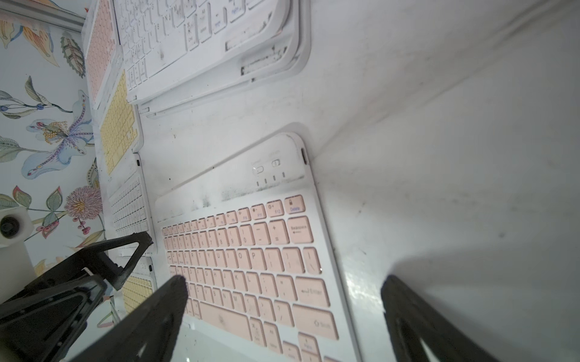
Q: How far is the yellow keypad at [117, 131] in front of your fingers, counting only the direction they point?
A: 28.7 centimetres.
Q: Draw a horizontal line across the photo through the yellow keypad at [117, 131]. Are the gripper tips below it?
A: Yes.
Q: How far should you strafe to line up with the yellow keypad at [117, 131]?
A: 29.6 centimetres left.
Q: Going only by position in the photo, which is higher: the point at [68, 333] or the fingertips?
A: The fingertips.
